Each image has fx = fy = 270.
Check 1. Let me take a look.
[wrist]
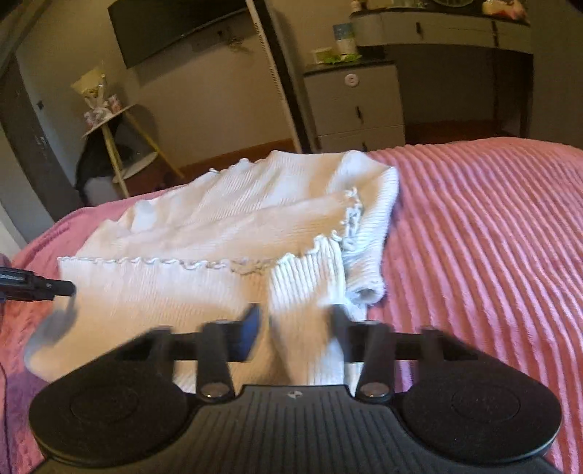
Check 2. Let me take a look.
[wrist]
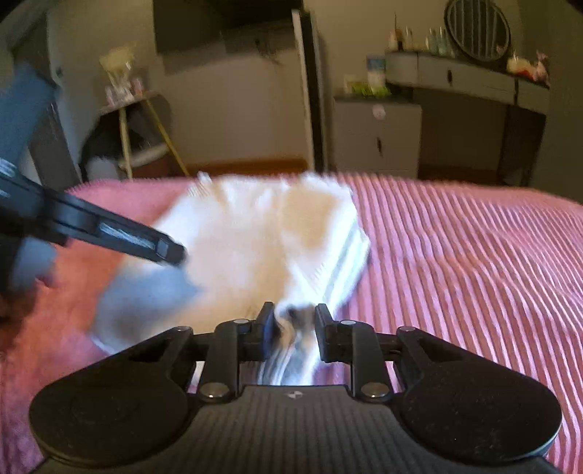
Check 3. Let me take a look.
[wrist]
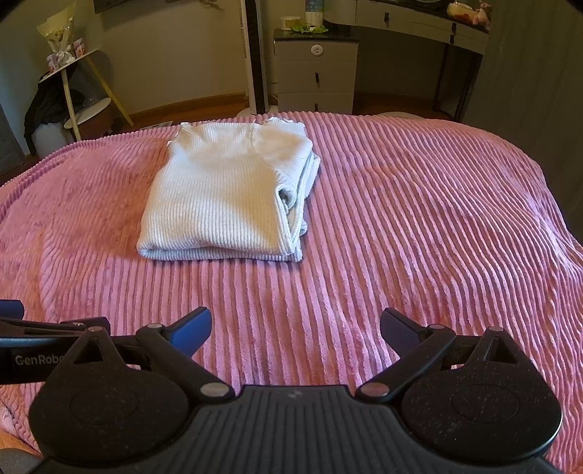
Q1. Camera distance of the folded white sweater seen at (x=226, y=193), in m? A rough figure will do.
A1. 0.3

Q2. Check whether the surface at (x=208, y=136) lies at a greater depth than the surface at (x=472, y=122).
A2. no

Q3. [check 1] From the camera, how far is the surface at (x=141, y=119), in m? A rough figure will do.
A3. 1.6

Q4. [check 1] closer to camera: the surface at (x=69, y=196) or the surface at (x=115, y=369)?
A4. surface at (x=115, y=369)

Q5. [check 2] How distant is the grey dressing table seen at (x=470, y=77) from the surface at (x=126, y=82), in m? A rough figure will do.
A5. 1.9

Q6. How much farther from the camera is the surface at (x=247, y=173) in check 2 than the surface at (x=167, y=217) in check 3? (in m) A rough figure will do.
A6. 1.5

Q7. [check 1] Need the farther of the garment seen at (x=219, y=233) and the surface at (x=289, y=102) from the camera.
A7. surface at (x=289, y=102)

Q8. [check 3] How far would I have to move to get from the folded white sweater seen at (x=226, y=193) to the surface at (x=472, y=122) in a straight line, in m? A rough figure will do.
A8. 1.6

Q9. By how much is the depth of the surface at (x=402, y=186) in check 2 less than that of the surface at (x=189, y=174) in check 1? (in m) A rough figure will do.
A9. 1.5

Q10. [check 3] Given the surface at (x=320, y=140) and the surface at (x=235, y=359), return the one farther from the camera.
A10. surface at (x=320, y=140)

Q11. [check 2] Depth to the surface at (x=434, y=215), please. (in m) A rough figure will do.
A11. 0.3

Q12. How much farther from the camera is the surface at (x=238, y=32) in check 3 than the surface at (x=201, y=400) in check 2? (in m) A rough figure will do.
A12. 1.2

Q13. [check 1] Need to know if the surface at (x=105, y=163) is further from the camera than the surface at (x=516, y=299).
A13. yes

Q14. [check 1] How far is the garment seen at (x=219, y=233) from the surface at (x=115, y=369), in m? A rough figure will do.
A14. 0.2

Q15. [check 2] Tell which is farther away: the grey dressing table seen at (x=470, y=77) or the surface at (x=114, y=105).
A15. surface at (x=114, y=105)

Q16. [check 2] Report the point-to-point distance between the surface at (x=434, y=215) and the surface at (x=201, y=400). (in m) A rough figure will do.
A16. 0.3

